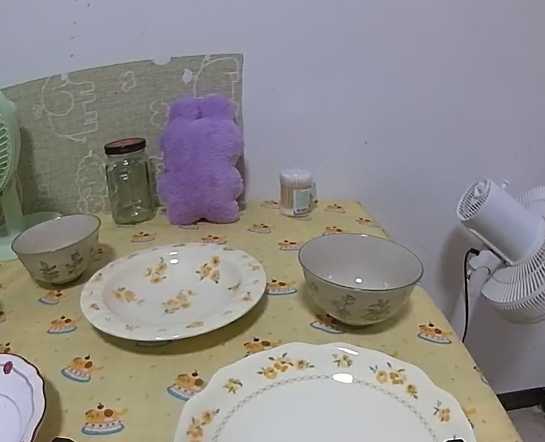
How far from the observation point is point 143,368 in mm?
356

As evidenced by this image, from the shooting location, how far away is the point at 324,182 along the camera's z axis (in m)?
0.80

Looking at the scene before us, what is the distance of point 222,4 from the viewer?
0.66m

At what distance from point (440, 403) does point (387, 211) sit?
583 millimetres

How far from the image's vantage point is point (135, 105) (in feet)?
2.32

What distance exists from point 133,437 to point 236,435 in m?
0.09

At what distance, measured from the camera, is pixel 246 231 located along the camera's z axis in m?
0.65

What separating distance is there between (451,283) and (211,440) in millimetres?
796

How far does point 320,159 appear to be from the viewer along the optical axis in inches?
30.70

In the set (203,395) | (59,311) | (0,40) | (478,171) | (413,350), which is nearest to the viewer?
(203,395)

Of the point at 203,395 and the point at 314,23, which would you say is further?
the point at 314,23

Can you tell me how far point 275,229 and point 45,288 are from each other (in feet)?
1.16

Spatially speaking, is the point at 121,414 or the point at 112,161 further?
the point at 112,161

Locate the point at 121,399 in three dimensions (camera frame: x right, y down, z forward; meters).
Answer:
(-0.132, 0.149, 0.317)

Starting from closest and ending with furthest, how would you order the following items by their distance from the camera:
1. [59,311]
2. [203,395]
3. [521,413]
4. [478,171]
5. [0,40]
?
1. [203,395]
2. [59,311]
3. [0,40]
4. [478,171]
5. [521,413]

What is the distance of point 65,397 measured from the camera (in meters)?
0.32

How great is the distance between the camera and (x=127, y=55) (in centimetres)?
67.2

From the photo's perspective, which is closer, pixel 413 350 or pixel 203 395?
pixel 203 395

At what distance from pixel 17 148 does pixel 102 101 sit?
0.691 feet

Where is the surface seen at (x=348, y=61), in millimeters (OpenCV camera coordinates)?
(137, -299, 717)

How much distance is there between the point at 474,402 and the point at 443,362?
0.06m

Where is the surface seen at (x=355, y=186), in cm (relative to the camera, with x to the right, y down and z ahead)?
(16.0, -7.2, 80.3)

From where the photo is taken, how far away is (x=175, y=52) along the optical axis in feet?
2.24
